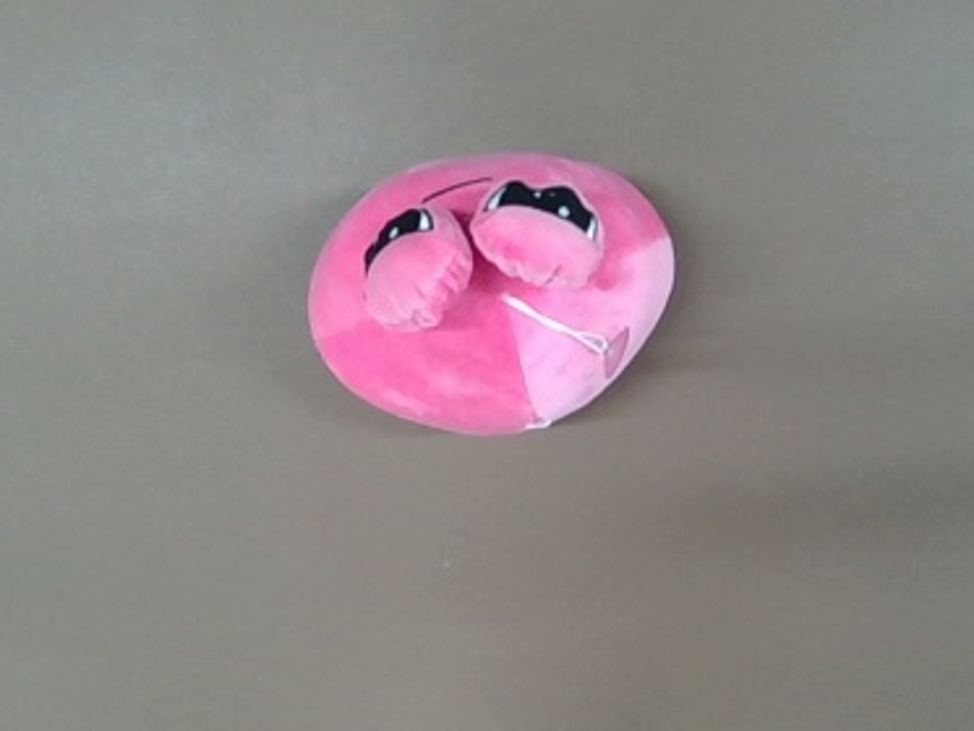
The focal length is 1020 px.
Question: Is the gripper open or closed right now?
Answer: The gripper isn't visible in this photo, so I can't tell whether it's open or closed.

Question: Verify: width of the pink toy located at 492,296 > 41 centimetres? Return a boolean.
Answer: False

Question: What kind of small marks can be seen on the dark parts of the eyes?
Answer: Small white spots

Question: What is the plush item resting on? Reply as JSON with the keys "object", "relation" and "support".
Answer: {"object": "pink plush toy", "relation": "on", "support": "plain grey-brown surface"}

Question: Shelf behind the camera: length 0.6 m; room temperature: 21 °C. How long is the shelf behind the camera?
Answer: The shelf behind the camera is 0.6 m long.

